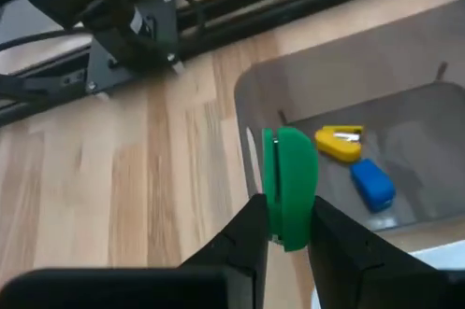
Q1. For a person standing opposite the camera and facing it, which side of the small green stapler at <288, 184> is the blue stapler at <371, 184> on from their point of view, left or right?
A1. left

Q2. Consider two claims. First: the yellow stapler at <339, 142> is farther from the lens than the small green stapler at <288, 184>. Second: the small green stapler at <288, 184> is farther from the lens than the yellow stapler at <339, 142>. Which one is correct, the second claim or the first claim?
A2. the first claim

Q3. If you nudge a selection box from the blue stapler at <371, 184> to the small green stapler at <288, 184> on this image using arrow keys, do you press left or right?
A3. left

